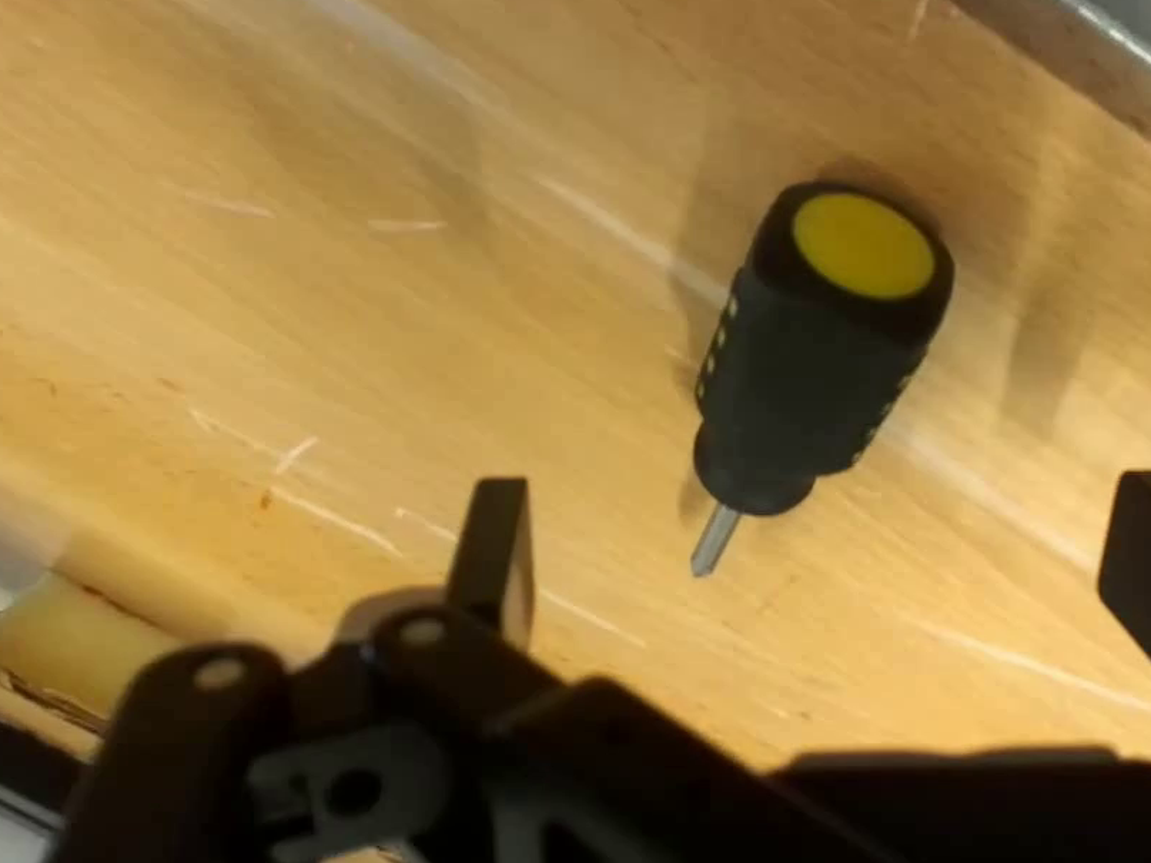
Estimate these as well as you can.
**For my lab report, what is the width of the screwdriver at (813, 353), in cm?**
2.9 centimeters

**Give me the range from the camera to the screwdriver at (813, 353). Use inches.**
5.9 inches

